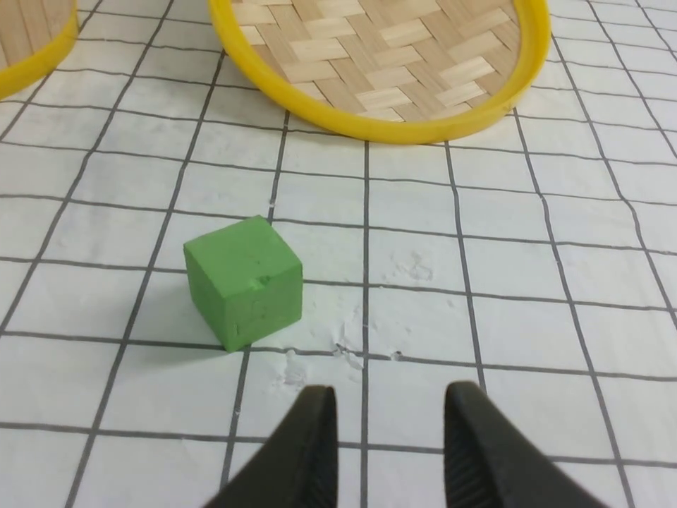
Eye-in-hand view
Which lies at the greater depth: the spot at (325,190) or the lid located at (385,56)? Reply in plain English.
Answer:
Of the spot at (325,190) and the lid located at (385,56), the more remote from the camera is the lid located at (385,56).
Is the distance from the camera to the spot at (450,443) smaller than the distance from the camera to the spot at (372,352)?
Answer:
yes
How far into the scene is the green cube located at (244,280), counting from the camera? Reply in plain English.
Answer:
The distance from the camera to the green cube located at (244,280) comes out to 23.8 cm.
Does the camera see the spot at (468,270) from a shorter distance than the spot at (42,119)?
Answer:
yes
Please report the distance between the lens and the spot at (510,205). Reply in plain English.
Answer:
Measured from the camera, the spot at (510,205) is 33.8 cm away.
